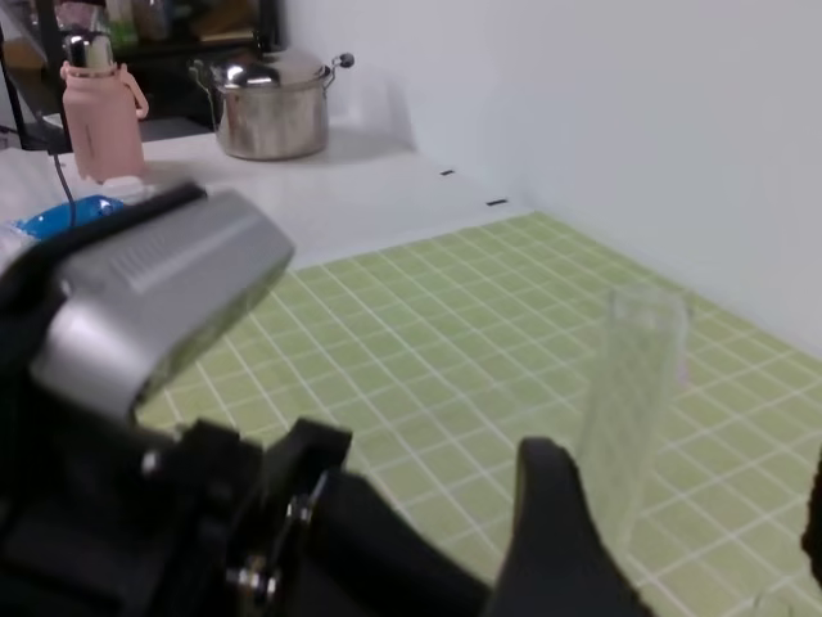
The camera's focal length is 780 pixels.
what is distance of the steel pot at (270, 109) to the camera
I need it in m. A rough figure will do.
Around 1.30 meters.

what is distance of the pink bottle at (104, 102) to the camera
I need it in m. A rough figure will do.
Around 1.19 meters.

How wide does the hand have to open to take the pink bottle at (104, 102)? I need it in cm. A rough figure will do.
Somewhere near 12 centimeters.

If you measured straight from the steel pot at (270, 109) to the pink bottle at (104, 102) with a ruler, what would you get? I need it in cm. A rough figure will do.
Estimated: 26 centimeters.

